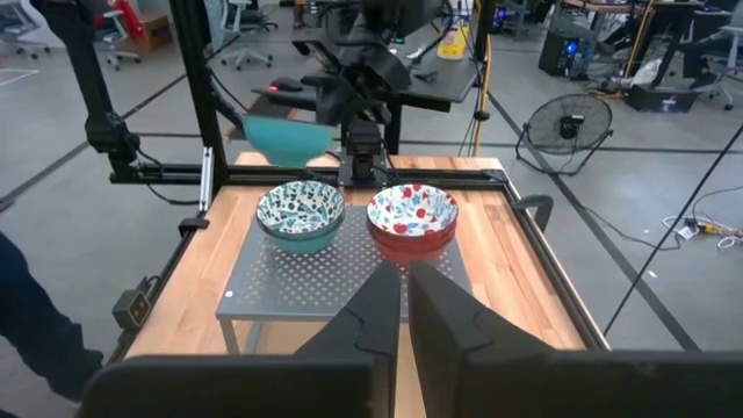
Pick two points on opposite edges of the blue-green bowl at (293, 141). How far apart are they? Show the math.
Real span ≈ 5.4 cm
Edges: (283, 165), (289, 120)
Span in pixels = √((289 - 283)² + (165 - 120)²) = 45 px
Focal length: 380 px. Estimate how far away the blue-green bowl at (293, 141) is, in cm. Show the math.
Depth = focal length × real span / span in pixels = 380 × 5.4 / 45 = 45.6 cm
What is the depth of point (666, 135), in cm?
341.0
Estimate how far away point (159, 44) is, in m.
4.905
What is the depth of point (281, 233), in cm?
47.2
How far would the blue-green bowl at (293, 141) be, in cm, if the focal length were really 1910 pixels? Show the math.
Depth = focal length × real span / span in pixels = 1910 × 5.4 / 45 = 229.2 cm
